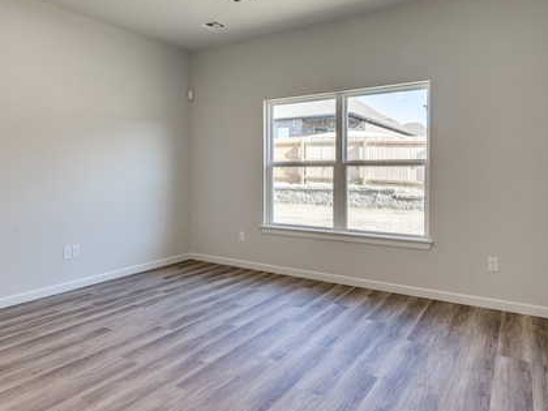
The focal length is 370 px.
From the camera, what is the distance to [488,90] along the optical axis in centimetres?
318

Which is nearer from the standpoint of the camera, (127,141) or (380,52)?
(380,52)

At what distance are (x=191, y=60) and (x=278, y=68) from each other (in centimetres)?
149

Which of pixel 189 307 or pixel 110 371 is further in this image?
pixel 189 307

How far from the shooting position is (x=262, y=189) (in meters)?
4.72

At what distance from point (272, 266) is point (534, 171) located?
9.67 feet

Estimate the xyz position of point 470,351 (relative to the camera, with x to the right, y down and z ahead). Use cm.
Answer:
(135, 99, 256)

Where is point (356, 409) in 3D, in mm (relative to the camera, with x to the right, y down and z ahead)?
(437, 1052, 2002)

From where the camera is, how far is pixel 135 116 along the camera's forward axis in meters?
4.58

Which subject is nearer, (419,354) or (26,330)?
(419,354)

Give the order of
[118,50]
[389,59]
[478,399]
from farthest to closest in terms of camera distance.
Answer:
[118,50], [389,59], [478,399]

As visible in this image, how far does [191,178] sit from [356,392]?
3.88 meters

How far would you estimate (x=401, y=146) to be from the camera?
148 inches

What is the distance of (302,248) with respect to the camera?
444 cm

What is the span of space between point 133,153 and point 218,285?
191cm

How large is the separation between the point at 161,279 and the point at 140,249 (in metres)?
0.59

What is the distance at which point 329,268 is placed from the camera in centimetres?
423

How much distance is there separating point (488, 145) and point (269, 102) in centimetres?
254

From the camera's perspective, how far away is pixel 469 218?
11.0ft

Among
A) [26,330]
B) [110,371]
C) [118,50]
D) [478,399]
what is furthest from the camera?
[118,50]

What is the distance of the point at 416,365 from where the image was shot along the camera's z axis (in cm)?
240

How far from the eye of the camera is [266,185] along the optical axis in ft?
15.5

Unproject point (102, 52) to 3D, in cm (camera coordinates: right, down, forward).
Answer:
(-191, -172, 418)
